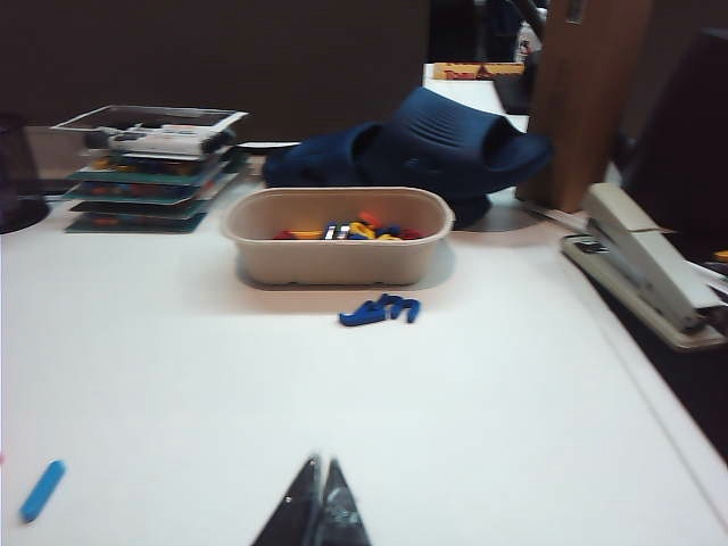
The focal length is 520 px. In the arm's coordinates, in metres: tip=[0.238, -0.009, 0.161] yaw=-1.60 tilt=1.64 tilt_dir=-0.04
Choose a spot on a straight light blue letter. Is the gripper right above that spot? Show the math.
Straight light blue letter: at (43, 490)
Going straight down, the gripper lands: below the picture
Offset right in the picture ≈ -0.156 m
Offset up in the picture ≈ 0.106 m
Picture right, in the arm's axes = (cos(yaw), sin(yaw)) = (cos(-1.60), sin(-1.60)) = (-0.029, -1.000)
Picture up, in the arm's axes = (-sin(yaw), cos(yaw)) = (1.000, -0.029)
Move = offset right × picture right + offset up × picture up = -0.156 × (-0.029, -1.000) + 0.106 × (1.000, -0.029) = (0.111, 0.153) m
New position = tip + move = (0.238, -0.009) + (0.111, 0.153) = (0.349, 0.144) m
Distance to move = √(0.111² + 0.153²) = 0.189 m
Lined up (within 0.02 m)? 0.189 ≥ 0.02, so no
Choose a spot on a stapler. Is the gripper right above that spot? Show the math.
Stapler: at (644, 266)
Going straight down, the gripper lands: below the picture
Offset right in the picture ≈ 0.204 m
Offset up in the picture ≈ 0.275 m
Picture right, in the arm's axes = (cos(yaw), sin(yaw)) = (cos(-1.60), sin(-1.60)) = (-0.029, -1.000)
Picture up, in the arm's axes = (-sin(yaw), cos(yaw)) = (1.000, -0.029)
Move = offset right × picture right + offset up × picture up = 0.204 × (-0.029, -1.000) + 0.275 × (1.000, -0.029) = (0.269, -0.212) m
New position = tip + move = (0.238, -0.009) + (0.269, -0.212) = (0.507, -0.221) m
Distance to move = √(0.269² + (-0.212)²) = 0.342 m
Lined up (within 0.02 m)? 0.342 ≥ 0.02, so no
